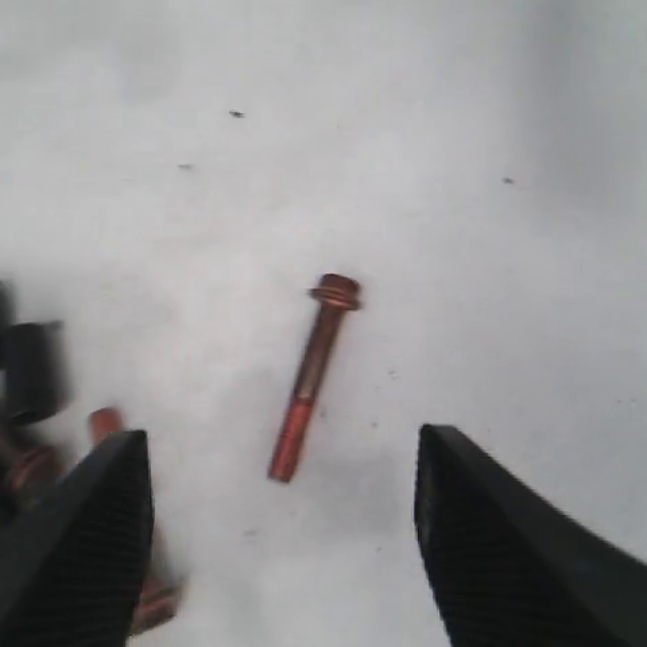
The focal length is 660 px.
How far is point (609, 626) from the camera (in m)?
0.061
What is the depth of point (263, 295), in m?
0.282
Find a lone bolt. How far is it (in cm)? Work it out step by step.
Position in the image: (314, 376)
Endpoints: (293, 478), (341, 276)
Span in pixels = √((341 - 293)² + (478 - 276)²) = 208 px
Actual span ≈ 8.2 cm
Depth = focal length × actual span / span in pixels = 660 × 8.2 / 208 = 26.0 cm
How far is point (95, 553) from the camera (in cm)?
8.4
